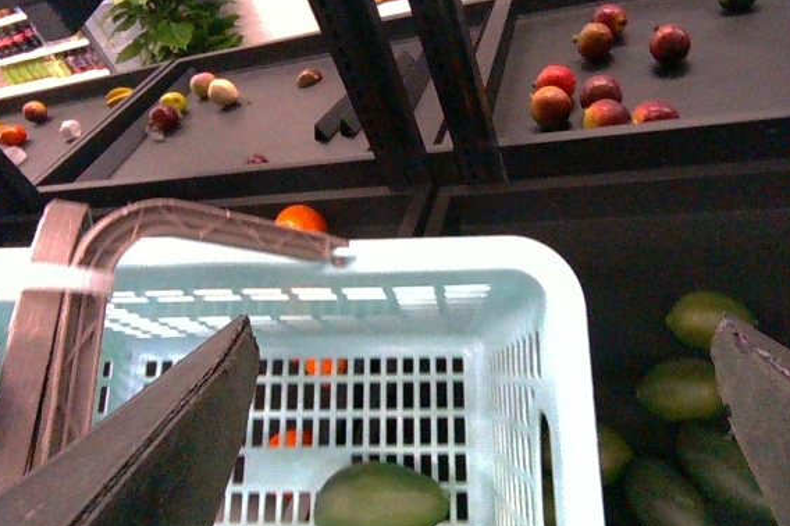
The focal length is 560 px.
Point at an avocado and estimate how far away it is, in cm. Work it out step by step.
Position in the image: (381, 497)
Opposite edges: (316, 495), (449, 495)
Size in pixels = 449 - 316 = 133 px
Actual size ≈ 10.2 cm
Distance from the camera = focal length × actual size / size in pixels = 560 × 10.2 / 133 = 42.9 cm
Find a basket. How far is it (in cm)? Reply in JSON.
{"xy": [399, 260], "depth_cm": 28.8}
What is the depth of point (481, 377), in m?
0.457
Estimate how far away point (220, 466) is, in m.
0.090
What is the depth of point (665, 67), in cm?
104.9
